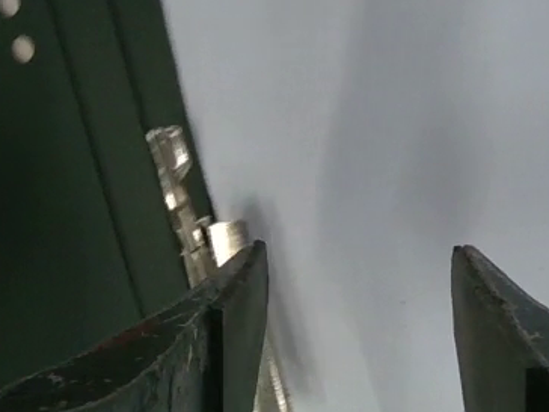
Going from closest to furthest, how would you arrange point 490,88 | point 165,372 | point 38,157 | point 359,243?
1. point 165,372
2. point 490,88
3. point 359,243
4. point 38,157

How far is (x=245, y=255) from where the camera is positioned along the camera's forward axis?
0.137 metres

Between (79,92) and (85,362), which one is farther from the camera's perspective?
(79,92)

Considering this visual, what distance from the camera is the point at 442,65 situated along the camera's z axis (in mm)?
184

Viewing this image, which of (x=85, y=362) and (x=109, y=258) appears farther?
(x=109, y=258)

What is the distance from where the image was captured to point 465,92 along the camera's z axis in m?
0.184

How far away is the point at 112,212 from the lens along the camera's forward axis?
22.8cm

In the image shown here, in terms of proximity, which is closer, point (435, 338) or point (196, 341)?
point (196, 341)

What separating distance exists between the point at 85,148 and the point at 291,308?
8.5 cm

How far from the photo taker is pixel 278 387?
0.229 m

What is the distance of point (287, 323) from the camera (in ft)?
0.728

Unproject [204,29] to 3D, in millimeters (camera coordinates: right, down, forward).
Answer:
(-21, -54, 200)

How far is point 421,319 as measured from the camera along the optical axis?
20.8 cm

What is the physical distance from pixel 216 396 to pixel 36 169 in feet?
0.508

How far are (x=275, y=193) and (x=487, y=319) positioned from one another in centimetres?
11.8

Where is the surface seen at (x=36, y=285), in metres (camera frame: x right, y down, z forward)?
(-0.081, 0.027, 0.244)

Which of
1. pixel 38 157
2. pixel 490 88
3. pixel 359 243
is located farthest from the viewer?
pixel 38 157

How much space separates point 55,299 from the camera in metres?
0.243

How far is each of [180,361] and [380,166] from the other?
123 millimetres

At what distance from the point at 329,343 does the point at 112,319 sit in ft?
0.252

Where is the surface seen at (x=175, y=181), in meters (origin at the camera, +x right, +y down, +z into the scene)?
(-0.031, -0.008, 0.218)

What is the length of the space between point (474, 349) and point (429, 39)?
103mm

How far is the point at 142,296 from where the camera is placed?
23.4 cm
